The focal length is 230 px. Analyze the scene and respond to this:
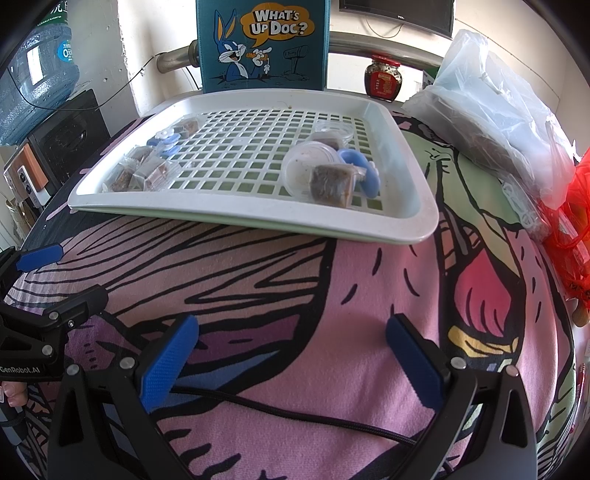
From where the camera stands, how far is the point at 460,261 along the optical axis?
0.132 metres

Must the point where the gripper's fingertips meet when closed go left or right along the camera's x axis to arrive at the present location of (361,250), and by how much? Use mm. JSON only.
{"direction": "right", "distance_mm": 43}

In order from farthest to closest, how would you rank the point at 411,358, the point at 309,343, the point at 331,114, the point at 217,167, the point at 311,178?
the point at 331,114 → the point at 217,167 → the point at 311,178 → the point at 309,343 → the point at 411,358

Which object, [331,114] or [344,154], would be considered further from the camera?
[331,114]

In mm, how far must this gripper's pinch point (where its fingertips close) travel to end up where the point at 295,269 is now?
25

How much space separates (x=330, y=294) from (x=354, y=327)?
23 mm

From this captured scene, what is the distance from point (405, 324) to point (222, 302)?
3.75 inches

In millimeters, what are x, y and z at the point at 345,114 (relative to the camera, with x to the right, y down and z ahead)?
(70, -180, 257)

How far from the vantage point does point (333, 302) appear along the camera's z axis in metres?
0.120

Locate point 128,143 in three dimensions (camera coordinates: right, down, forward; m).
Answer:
(-0.198, -0.128, 0.198)

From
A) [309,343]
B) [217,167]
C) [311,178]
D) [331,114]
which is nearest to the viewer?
[309,343]

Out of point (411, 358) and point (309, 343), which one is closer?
point (411, 358)

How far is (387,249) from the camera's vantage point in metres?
0.140

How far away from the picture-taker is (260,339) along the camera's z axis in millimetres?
108

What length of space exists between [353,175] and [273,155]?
94 mm

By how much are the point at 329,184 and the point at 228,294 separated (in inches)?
3.35

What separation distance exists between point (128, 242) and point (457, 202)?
0.292 meters

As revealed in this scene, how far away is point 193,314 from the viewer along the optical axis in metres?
0.115

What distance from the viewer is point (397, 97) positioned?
1.257 ft

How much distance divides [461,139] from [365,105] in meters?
0.148

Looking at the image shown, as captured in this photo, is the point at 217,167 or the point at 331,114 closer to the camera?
the point at 217,167

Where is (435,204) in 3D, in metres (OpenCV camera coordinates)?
(0.089, -0.028, 0.119)

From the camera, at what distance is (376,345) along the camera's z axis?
104mm

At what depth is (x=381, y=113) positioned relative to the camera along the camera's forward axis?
8.46 inches

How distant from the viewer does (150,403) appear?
0.170 feet

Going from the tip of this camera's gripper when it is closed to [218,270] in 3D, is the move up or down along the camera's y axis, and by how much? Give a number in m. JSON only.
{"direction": "up", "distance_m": 0.024}

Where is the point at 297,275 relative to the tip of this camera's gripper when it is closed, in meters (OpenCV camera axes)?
(0.002, -0.021, 0.001)
